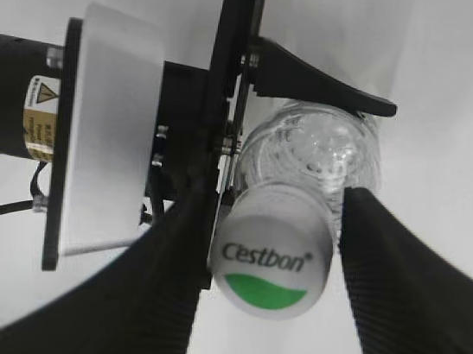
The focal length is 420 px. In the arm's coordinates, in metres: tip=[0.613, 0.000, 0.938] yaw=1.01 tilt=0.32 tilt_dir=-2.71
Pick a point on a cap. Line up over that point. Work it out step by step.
Cap: pixel (271, 264)
Going straight down, the gripper lands at: (274, 220)
Gap right in the image ~ 0.003 m
Gap up in the image ~ -0.005 m
Image right, in the arm's axes = (cos(yaw), sin(yaw)) = (cos(1.01), sin(1.01)) = (0.532, 0.847)
Image up, in the arm's axes = (-sin(yaw), cos(yaw)) = (-0.847, 0.532)
Move = gap right * image right + gap up * image up = 0.003 * (0.532, 0.847) + (-0.005) * (-0.847, 0.532) = (0.006, 0.000) m
Target = tip + move = (0.613, 0.000) + (0.006, 0.000) = (0.619, 0.000) m
Distance to move = sqrt(0.006**2 + 0.000**2) = 0.006 m
Already lined up (within 0.02 m)? 0.006 < 0.02, so yes
